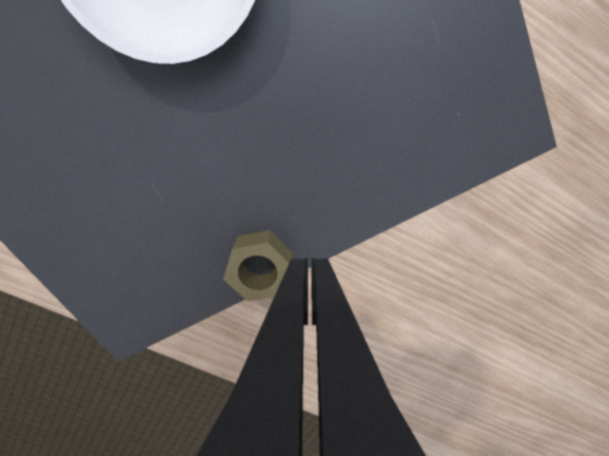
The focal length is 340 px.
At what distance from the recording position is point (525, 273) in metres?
0.200

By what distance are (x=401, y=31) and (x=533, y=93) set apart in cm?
7.2

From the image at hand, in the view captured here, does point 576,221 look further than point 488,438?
No

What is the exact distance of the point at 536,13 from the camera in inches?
5.92

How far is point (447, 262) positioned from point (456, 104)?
0.087 metres

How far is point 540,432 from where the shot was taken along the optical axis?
0.251 meters

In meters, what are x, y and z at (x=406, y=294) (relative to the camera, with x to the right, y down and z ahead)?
(0.062, 0.041, 0.203)

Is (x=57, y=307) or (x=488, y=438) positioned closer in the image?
(x=57, y=307)

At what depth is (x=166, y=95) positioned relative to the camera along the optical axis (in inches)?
6.26

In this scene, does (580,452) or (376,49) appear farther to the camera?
(580,452)

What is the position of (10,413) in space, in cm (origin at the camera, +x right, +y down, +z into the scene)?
(-128.4, 81.4, 147.2)

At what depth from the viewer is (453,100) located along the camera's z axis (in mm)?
163

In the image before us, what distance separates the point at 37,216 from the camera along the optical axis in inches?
7.06

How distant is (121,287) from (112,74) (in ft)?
0.377

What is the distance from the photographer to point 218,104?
161mm

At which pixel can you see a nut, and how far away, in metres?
(250,279), 0.187 metres

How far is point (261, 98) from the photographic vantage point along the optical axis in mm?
160

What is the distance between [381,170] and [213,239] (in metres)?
0.098
